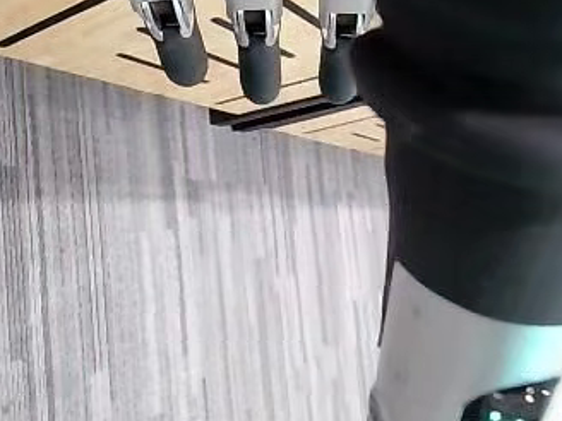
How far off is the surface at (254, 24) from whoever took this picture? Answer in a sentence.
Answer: The estimated depth of the surface at (254, 24) from the camera is 15.8 cm.
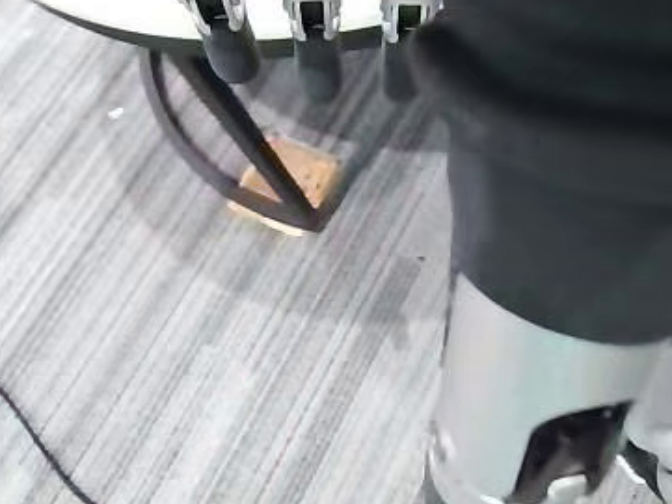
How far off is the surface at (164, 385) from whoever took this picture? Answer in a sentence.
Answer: The estimated depth of the surface at (164, 385) from the camera is 69.9 cm.
